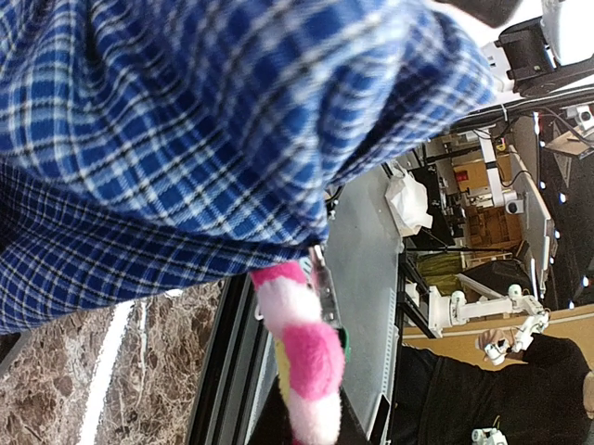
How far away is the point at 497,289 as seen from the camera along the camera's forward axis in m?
2.456

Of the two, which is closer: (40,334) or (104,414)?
(40,334)

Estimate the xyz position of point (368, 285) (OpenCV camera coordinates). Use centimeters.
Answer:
(15.7, 13.6, 64.2)

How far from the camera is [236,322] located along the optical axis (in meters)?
0.333

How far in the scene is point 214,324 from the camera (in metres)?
0.309

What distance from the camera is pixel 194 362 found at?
0.278 metres

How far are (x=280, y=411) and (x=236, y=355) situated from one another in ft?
0.915

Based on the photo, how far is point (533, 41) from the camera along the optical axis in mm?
289

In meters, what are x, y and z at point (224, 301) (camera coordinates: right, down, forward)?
(-0.074, 0.087, 0.327)

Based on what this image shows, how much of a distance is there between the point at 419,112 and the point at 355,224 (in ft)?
1.910

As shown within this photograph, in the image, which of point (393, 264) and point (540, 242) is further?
point (393, 264)

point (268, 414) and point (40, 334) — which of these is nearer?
point (268, 414)

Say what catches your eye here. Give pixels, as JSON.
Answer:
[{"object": "metal clip", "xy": [320, 277]}]

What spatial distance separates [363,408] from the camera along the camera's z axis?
539 millimetres

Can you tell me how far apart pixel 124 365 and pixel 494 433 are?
2.736 ft

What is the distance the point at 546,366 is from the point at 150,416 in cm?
100.0

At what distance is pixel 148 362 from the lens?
0.239m

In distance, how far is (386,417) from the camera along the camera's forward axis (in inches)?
22.42
